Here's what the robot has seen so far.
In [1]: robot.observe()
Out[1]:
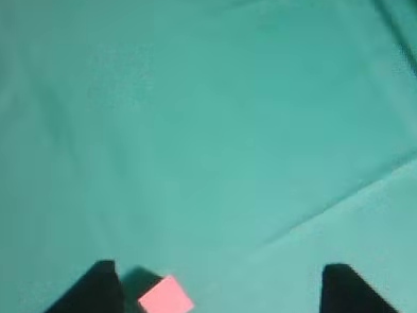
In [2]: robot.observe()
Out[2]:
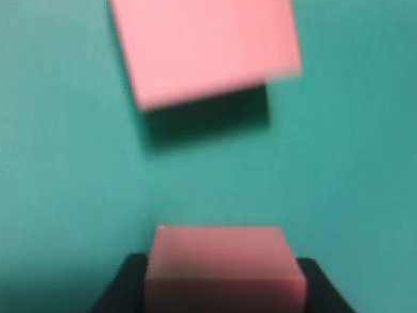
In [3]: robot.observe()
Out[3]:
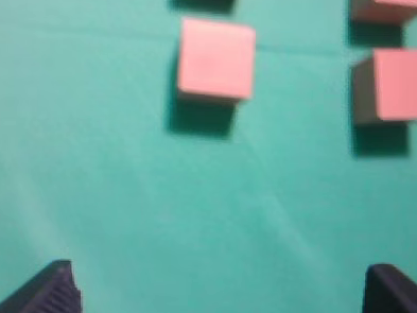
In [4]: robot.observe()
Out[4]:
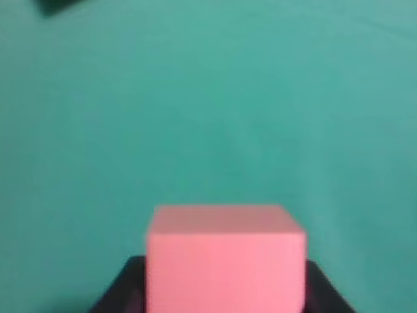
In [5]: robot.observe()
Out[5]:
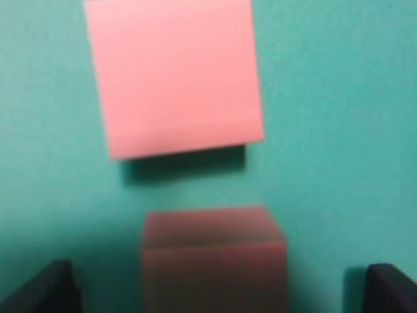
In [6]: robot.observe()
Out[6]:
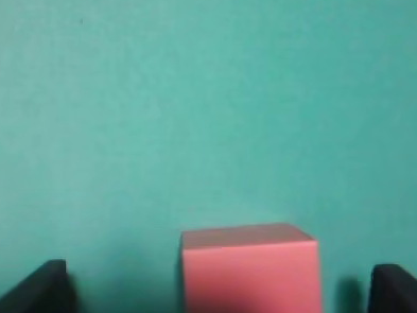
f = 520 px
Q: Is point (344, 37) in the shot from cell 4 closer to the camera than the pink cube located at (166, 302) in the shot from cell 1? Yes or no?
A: Yes
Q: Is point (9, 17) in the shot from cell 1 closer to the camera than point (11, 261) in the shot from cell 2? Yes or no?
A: No
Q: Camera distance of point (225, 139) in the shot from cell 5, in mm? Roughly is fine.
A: 99 mm
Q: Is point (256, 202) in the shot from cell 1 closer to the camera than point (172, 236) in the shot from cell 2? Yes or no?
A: No
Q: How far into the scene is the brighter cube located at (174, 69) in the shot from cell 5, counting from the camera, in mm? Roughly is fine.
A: 96 mm
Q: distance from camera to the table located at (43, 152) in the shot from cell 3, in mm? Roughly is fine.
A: 242 mm
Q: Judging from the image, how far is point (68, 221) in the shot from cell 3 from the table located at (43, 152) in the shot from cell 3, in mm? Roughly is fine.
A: 34 mm
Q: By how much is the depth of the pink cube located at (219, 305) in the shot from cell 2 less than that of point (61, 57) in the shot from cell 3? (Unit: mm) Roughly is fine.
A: 152 mm
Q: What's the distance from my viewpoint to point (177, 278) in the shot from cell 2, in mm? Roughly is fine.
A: 92 mm
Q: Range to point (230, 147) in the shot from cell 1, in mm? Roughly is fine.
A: 490 mm
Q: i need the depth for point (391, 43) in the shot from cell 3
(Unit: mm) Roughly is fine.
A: 261 mm
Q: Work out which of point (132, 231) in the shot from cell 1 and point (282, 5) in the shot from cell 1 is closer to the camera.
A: Point (132, 231) in the shot from cell 1
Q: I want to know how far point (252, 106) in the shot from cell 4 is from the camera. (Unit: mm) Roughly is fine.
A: 244 mm
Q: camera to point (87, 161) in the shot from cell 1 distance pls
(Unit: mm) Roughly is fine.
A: 454 mm
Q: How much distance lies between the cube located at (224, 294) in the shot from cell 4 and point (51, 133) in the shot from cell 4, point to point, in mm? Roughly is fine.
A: 178 mm
